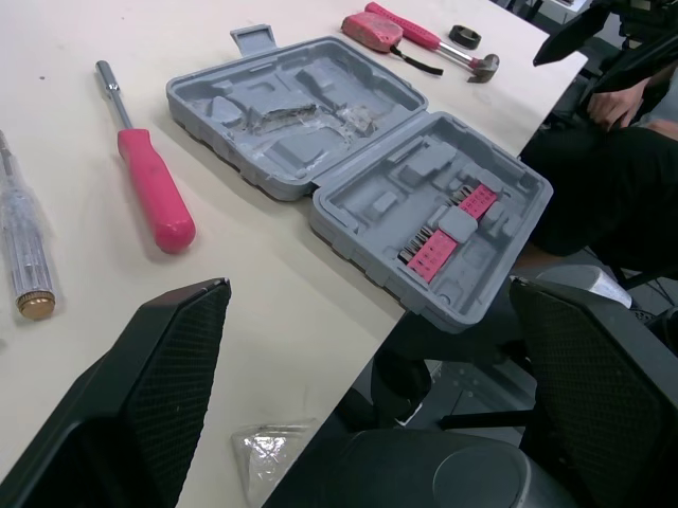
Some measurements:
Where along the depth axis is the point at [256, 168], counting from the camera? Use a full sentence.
Relative to the camera, the point at [256, 168] sits at a depth of 258 millimetres.

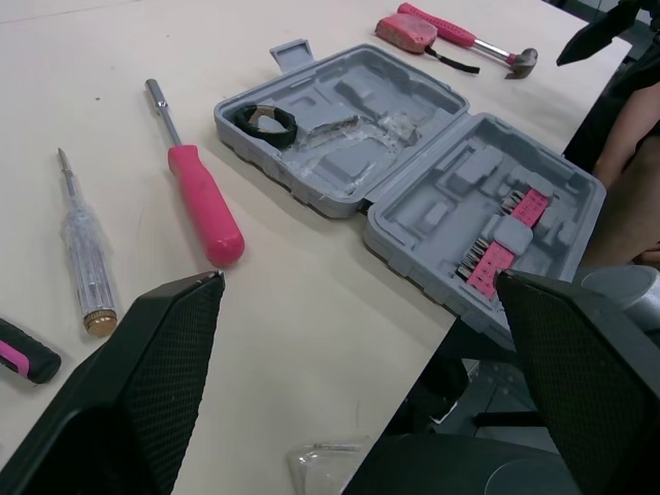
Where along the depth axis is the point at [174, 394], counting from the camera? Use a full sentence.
Relative to the camera, the point at [174, 394] sits at a depth of 73 millimetres.

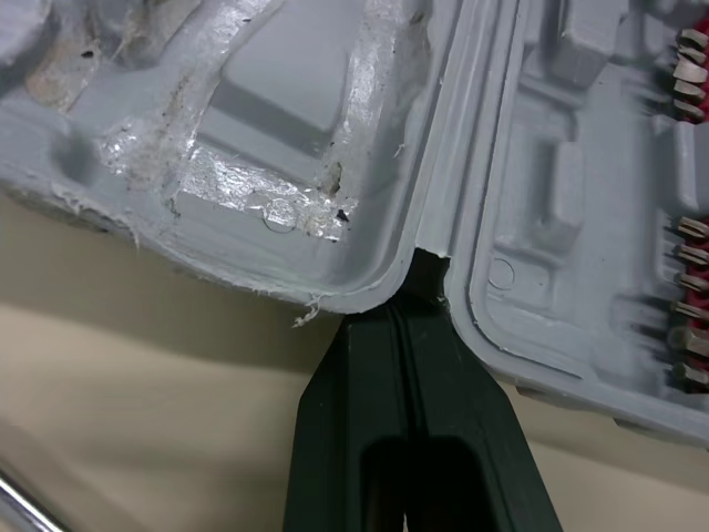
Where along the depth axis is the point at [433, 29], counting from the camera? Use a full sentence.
Relative to the camera, the point at [433, 29] sits at a depth of 101 millimetres.

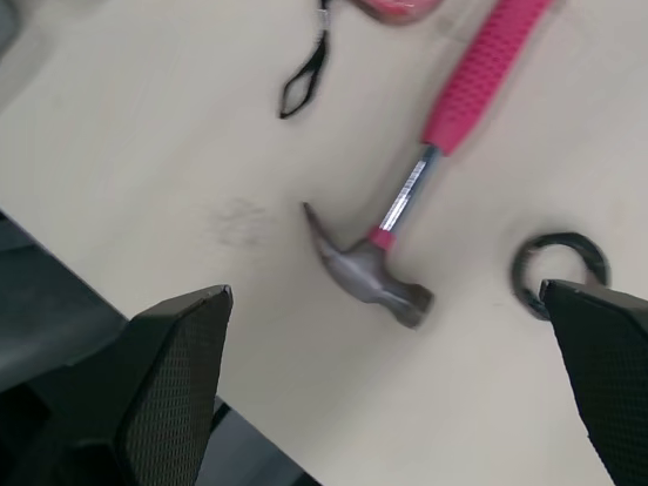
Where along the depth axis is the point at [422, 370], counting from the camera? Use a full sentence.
Relative to the camera, the point at [422, 370] sits at a depth of 211 millimetres.

